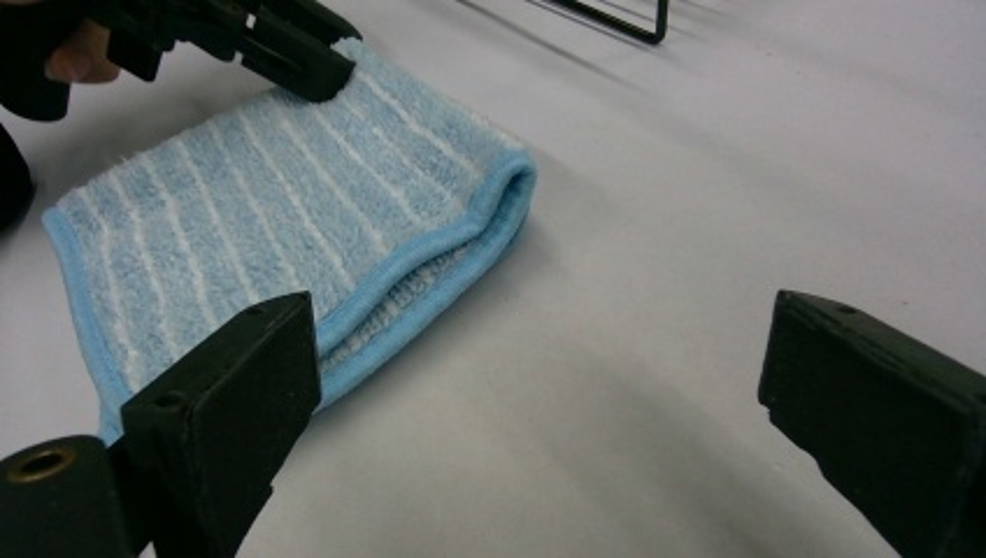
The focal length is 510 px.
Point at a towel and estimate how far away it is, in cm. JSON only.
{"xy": [291, 210], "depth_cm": 18.2}
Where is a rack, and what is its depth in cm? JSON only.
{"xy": [617, 24], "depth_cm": 22.9}
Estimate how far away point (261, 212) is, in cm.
18.5
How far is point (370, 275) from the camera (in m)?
0.15
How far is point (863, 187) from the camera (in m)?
0.16
